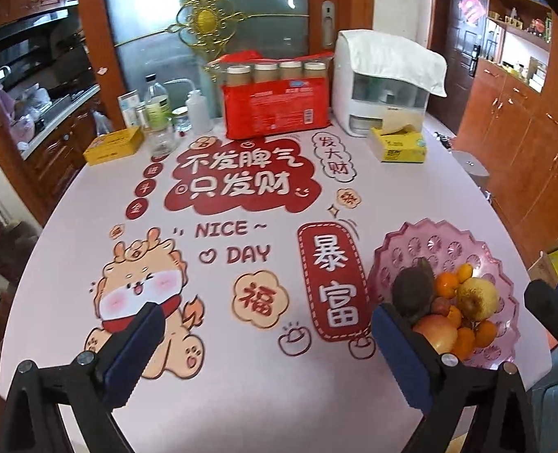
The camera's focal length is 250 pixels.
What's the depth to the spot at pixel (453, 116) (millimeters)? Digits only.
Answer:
2252
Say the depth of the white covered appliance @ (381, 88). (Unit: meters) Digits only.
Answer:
0.537
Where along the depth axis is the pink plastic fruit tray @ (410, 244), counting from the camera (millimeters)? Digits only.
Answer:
348
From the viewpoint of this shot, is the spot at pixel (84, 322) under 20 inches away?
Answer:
yep
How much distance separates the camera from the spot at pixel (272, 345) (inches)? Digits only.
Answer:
11.9
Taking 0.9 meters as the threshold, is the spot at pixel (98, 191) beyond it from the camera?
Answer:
nope
